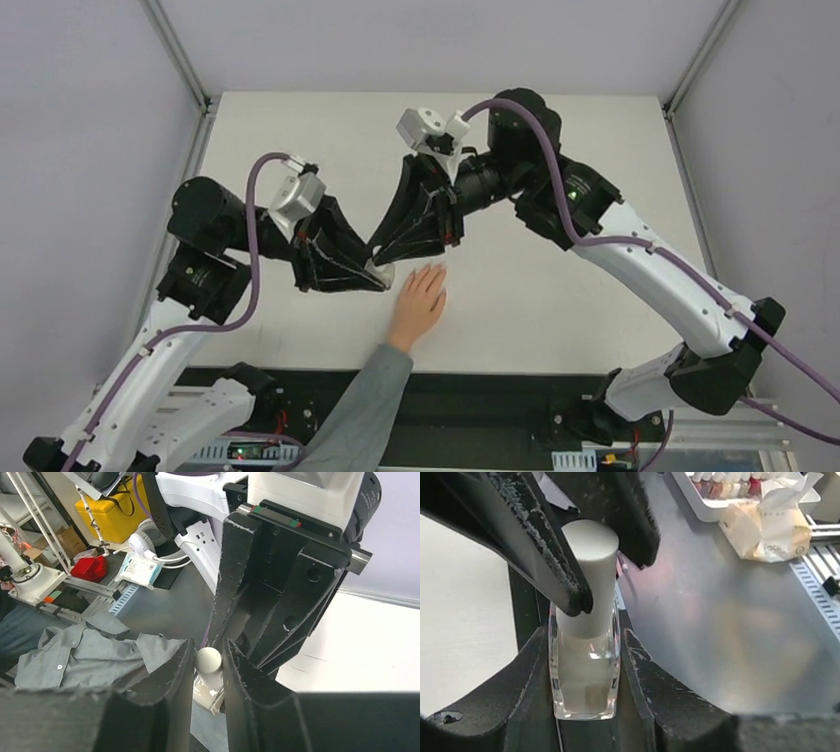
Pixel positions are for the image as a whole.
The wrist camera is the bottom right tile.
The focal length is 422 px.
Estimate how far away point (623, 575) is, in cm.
67.9
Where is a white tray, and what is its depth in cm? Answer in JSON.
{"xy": [687, 489], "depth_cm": 82.4}
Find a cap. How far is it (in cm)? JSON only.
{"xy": [592, 566], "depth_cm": 9.8}
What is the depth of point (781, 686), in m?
0.595
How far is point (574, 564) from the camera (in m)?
0.095
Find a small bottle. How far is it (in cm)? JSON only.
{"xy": [586, 673], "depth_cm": 12.2}
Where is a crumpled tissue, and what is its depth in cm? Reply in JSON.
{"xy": [768, 529], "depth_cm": 73.5}
